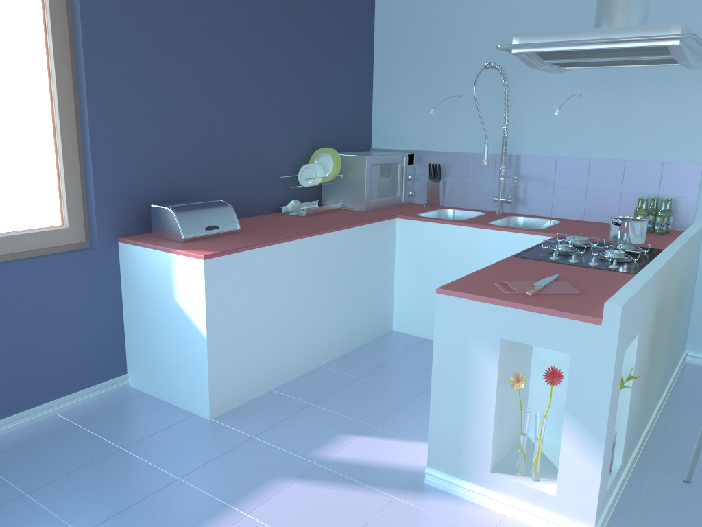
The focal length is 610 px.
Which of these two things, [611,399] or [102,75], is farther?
[102,75]

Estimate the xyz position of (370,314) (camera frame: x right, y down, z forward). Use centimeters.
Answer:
(12, 31, 368)

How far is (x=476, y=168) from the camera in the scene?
403cm

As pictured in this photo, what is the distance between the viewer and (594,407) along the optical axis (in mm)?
1856

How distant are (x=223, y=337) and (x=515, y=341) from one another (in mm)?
1322

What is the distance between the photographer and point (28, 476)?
226 cm

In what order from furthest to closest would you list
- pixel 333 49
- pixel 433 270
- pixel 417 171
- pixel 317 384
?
pixel 417 171 → pixel 333 49 → pixel 433 270 → pixel 317 384

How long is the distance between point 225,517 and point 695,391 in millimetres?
2429

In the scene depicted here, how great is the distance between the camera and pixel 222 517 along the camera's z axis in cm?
205

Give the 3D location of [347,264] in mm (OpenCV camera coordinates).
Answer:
(-21, 6, 3404)

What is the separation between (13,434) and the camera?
101 inches

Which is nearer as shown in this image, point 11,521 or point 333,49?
point 11,521

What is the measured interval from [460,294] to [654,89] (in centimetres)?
212

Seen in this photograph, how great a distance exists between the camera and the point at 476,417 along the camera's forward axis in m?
2.10

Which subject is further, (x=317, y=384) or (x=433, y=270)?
(x=433, y=270)

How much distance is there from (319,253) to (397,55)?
1.82 meters

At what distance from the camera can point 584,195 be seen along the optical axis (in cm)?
365

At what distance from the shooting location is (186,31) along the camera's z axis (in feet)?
9.91

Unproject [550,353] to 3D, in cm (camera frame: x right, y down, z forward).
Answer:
(75, 34, 227)

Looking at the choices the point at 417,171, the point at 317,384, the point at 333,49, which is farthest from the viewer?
the point at 417,171

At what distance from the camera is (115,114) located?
2.77m

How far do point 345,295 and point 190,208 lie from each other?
1.02m

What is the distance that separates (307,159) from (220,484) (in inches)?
88.5
